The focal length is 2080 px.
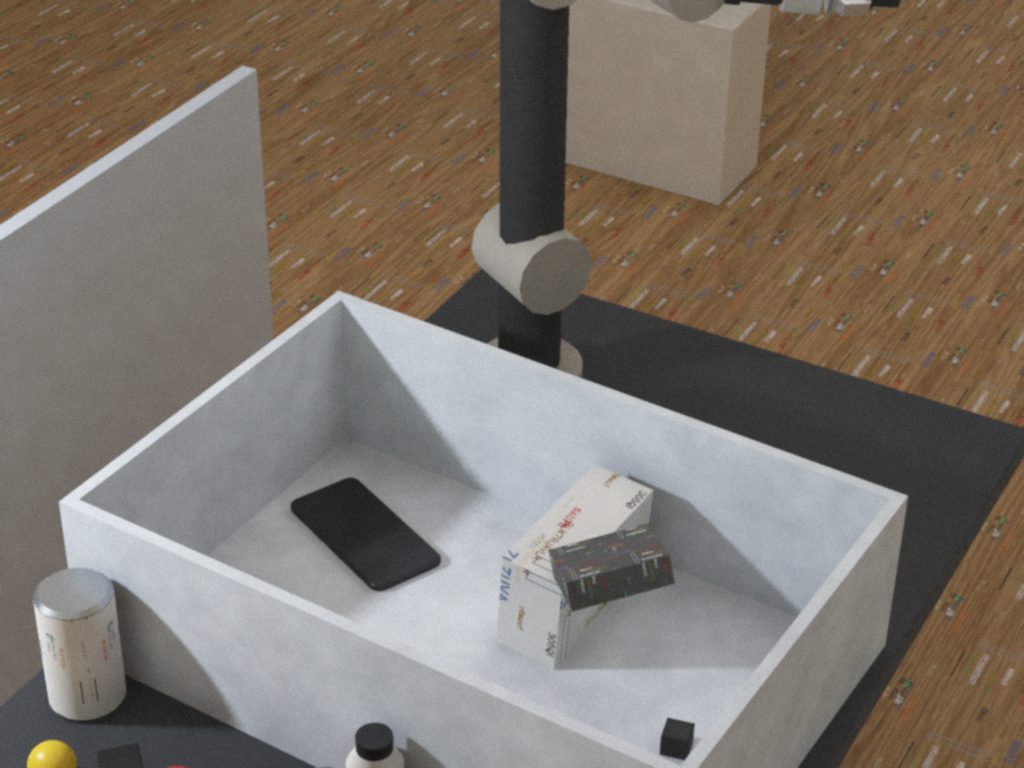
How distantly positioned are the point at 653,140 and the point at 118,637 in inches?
88.09

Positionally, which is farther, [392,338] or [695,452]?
[392,338]

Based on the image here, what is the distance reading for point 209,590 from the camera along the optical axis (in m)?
1.701

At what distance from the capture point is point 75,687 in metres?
1.755

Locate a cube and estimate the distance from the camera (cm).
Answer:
(677, 738), 173.7 cm

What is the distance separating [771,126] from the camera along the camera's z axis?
4.085 meters

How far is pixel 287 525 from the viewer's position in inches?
78.79

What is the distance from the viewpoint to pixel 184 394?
2.514m

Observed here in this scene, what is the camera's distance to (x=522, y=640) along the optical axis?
6.043 feet

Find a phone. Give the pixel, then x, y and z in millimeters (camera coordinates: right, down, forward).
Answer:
(365, 534), at (-139, 143, 1978)

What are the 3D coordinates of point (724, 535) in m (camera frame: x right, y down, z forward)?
(0.194, 0.138, 1.901)

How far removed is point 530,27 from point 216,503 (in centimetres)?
53.2

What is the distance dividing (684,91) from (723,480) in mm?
1966

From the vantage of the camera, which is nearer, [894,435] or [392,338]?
[392,338]

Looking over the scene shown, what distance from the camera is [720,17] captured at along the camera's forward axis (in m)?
3.657

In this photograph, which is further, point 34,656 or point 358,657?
point 34,656

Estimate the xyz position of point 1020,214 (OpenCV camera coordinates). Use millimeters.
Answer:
(932, -311, 3813)

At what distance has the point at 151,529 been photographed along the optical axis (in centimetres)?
186.8

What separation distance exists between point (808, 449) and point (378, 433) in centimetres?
43.7
